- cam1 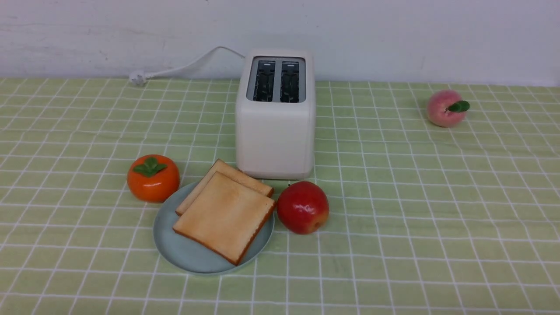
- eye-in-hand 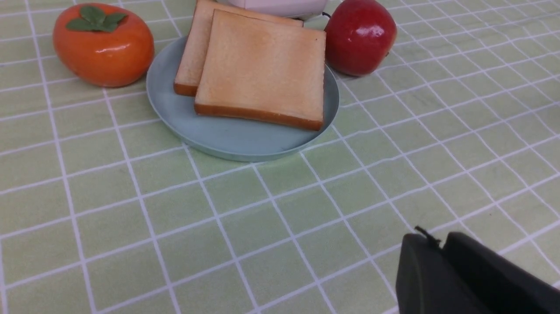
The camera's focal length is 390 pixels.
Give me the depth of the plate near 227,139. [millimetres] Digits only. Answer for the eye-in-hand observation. 358
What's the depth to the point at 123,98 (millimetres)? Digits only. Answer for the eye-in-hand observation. 373
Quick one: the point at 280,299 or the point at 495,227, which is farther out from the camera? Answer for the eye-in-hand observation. point at 495,227
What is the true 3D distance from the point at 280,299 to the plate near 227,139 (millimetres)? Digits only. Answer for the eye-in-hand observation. 149
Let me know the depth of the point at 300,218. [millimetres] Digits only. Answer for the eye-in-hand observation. 324
